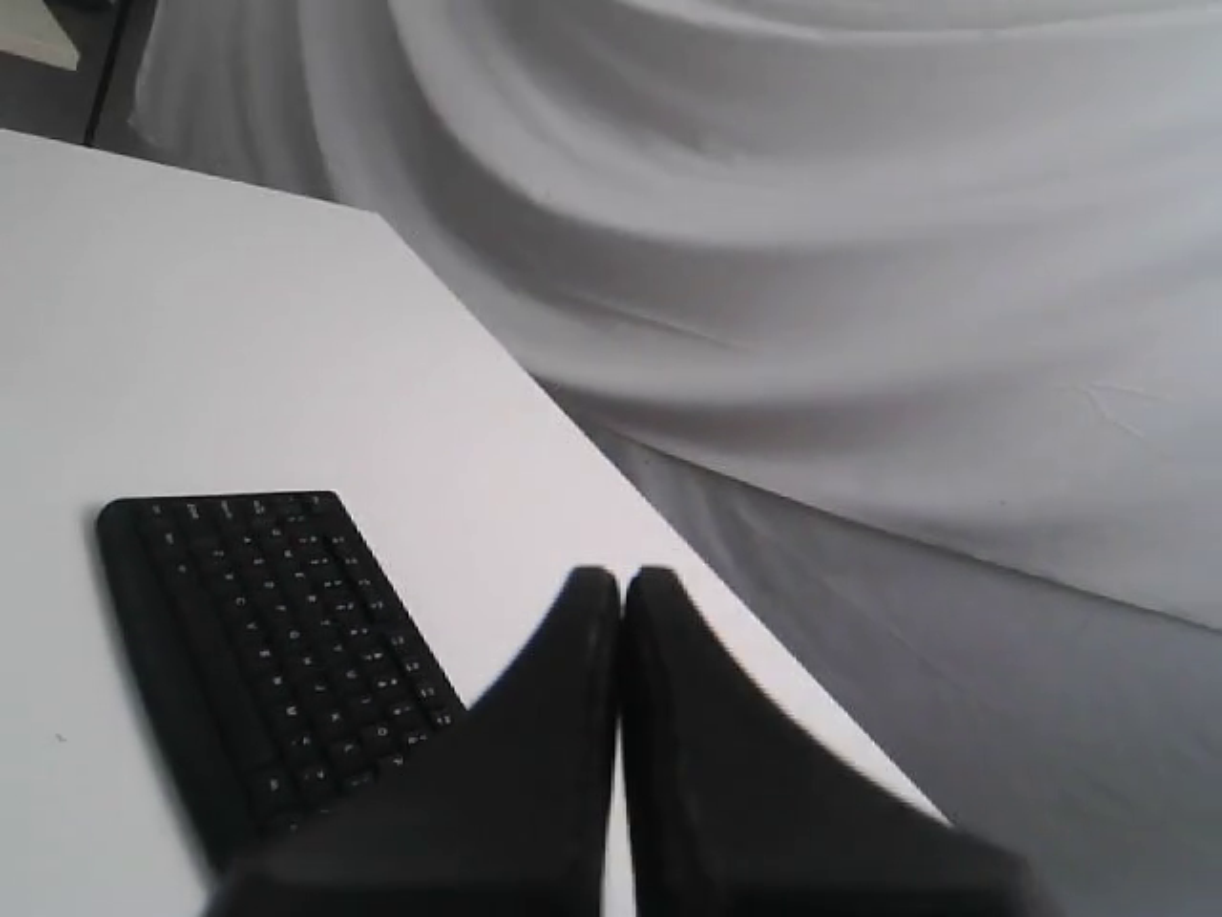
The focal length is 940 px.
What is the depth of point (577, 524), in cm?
77.5
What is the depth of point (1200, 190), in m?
0.962
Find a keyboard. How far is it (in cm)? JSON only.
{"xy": [291, 679], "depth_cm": 47.6}
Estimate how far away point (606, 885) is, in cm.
48.0
